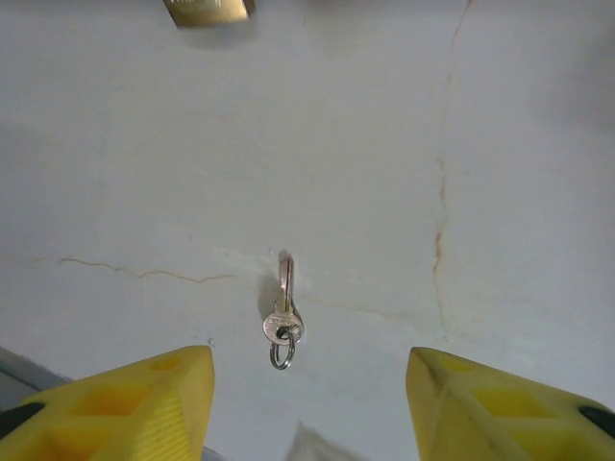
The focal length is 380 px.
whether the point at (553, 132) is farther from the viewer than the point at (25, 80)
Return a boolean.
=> false
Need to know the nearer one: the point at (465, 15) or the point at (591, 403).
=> The point at (591, 403) is closer to the camera.
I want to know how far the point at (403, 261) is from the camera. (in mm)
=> Roughly 128 mm from the viewpoint.
